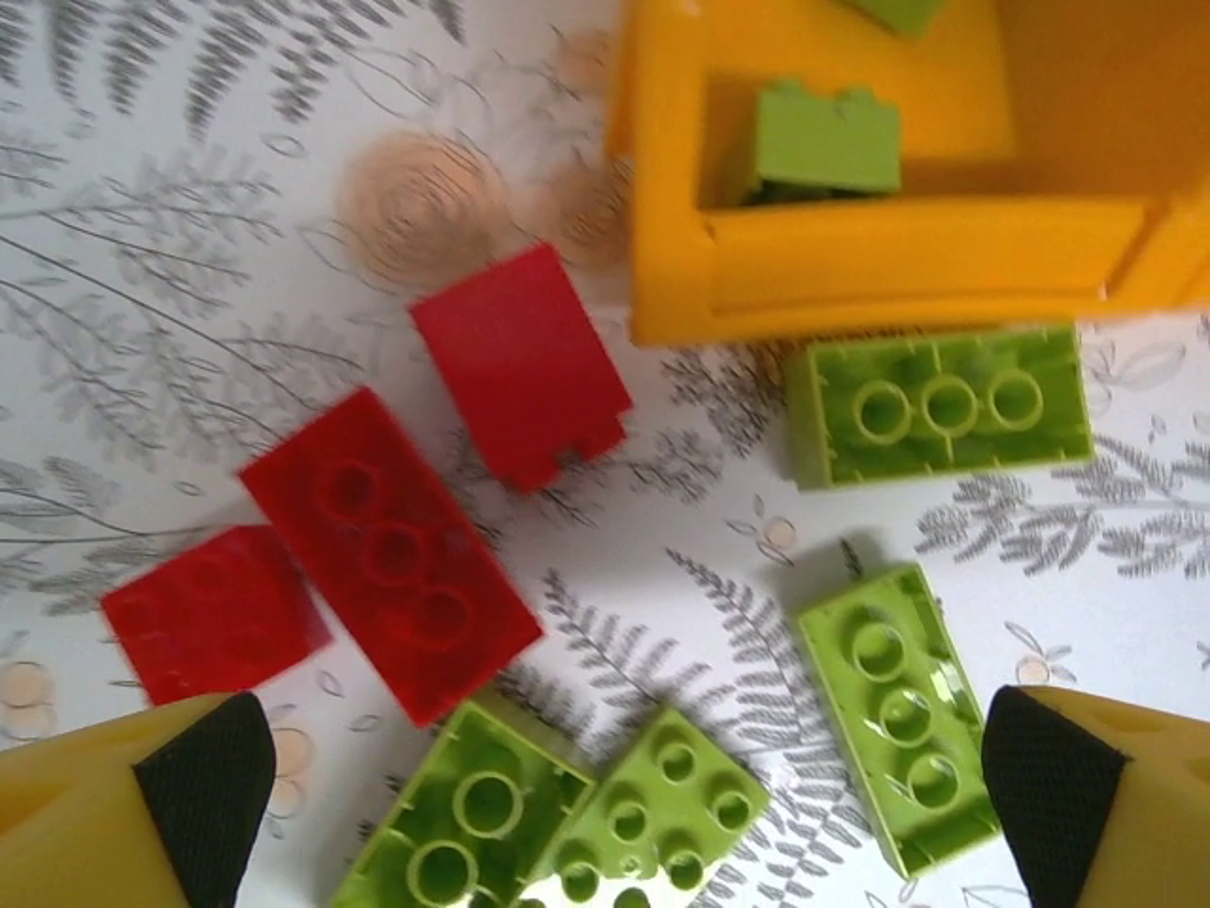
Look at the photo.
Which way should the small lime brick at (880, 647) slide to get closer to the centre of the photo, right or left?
left
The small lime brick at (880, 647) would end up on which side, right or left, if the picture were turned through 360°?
right
